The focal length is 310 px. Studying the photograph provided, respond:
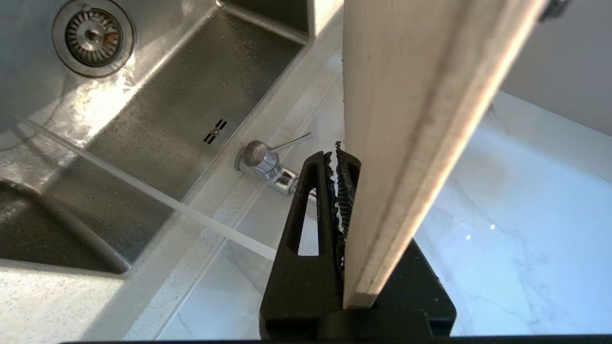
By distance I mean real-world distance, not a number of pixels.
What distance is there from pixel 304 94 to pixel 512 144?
45.1 cm

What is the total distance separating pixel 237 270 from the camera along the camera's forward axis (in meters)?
0.542

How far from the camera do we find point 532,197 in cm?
58.5

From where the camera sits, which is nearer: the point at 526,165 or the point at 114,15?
the point at 114,15

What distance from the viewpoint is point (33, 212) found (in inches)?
17.76

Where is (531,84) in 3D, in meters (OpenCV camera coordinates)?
(0.470, -0.187, 0.634)

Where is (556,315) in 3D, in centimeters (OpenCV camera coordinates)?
(40.7, 23.0, 49.4)

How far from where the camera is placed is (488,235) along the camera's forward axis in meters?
0.557

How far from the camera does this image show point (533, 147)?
2.067 feet

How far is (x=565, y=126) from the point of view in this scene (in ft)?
2.127

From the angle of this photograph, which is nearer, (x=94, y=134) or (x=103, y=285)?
(x=103, y=285)

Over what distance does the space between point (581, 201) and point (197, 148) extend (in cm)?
71.5

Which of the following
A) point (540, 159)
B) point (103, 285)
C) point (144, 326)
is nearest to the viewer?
point (103, 285)

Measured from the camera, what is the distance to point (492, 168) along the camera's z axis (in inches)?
24.01

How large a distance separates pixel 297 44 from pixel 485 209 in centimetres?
48.6

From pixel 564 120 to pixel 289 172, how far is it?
60.9cm

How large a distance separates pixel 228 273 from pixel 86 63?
398mm

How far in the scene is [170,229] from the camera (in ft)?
1.577

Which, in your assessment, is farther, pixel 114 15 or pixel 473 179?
pixel 473 179

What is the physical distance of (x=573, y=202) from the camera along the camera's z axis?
0.576 metres

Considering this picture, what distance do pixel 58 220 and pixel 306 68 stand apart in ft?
1.656

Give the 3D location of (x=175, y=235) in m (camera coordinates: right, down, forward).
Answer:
(-0.211, 0.099, 0.494)

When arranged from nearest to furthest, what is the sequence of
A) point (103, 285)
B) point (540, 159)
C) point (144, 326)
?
point (103, 285) < point (144, 326) < point (540, 159)
